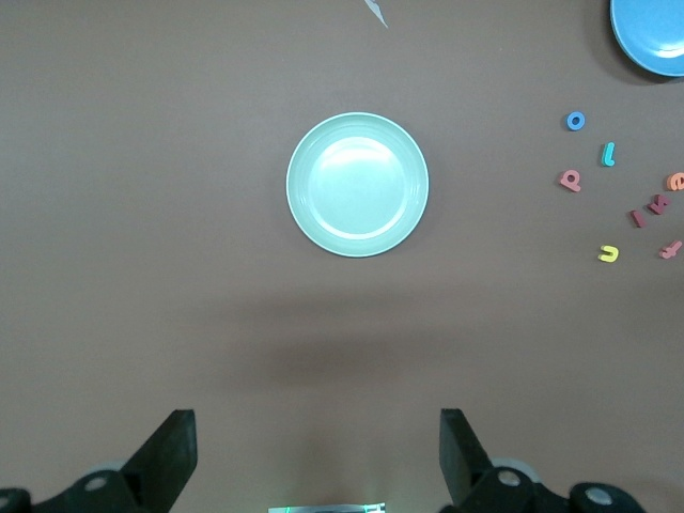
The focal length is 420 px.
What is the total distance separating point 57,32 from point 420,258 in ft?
1.941

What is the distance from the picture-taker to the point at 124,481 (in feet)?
0.349

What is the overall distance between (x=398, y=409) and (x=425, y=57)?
20.80 inches

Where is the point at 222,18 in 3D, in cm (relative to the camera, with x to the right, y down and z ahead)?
(-16.7, -33.0, 55.8)

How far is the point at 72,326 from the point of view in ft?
2.058

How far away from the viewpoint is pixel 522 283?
2.061ft

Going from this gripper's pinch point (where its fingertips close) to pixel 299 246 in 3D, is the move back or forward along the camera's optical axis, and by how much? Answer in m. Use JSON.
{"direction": "forward", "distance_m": 0.449}

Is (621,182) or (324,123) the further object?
(621,182)

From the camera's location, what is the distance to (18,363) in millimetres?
636

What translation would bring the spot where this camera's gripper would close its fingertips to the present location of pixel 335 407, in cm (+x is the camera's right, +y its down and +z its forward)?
(-0.6, 17.1, 49.3)

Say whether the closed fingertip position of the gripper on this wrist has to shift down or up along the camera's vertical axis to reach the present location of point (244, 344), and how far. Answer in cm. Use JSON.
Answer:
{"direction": "down", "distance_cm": 6.6}

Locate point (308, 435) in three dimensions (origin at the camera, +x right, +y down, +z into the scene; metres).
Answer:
(-0.060, 0.281, 0.664)

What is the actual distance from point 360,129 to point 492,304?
32.6cm

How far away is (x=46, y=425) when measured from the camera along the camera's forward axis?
2.144 feet

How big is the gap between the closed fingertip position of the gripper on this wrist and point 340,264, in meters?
0.458

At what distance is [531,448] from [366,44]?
67.5 cm

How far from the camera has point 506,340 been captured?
64.3 cm

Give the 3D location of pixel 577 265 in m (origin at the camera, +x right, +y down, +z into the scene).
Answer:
(0.353, 0.007, 0.625)

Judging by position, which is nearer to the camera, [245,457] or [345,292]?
[345,292]

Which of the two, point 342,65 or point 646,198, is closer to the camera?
point 342,65

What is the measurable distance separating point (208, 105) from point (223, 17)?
4.61 inches

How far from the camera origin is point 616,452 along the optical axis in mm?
678

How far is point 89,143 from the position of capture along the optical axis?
0.583 metres

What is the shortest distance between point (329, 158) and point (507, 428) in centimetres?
51.0

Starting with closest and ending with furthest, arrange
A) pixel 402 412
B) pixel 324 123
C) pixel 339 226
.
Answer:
pixel 324 123, pixel 339 226, pixel 402 412

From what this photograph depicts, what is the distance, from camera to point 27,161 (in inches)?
23.06

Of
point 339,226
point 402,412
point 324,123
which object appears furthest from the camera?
point 402,412
